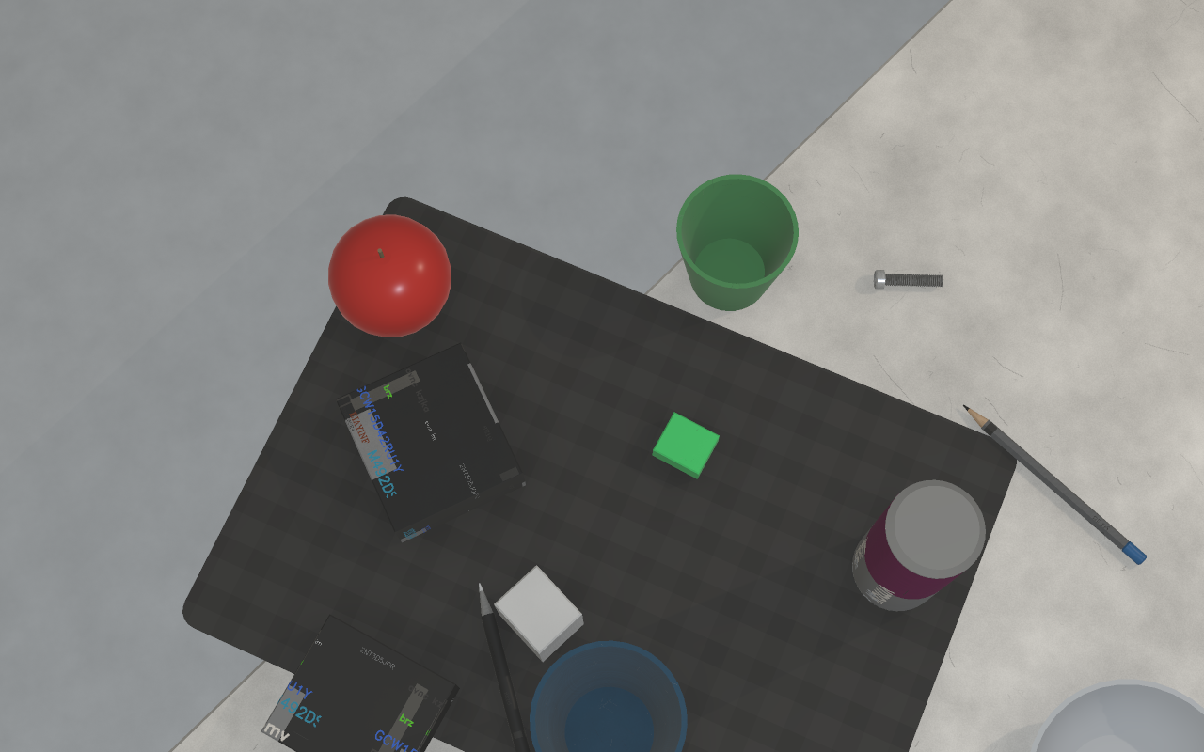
**Question:** Estimate how far the cup at (736,239) lies from the bolt at (906,279) in the physical scene.
**Answer:** Around 11.1 cm, point to point.

**Question:** need distance the can at (918,545) to the pencil at (1059,488)
**Answer:** It comes to 18.1 cm.

**Question:** depth from camera for the pencil at (1059,488)
**Answer:** 98.2 cm from the camera.

**Question:** The can at (918,545) and the cup at (736,239): which is further from the camera?
**Answer:** Looks like the cup.

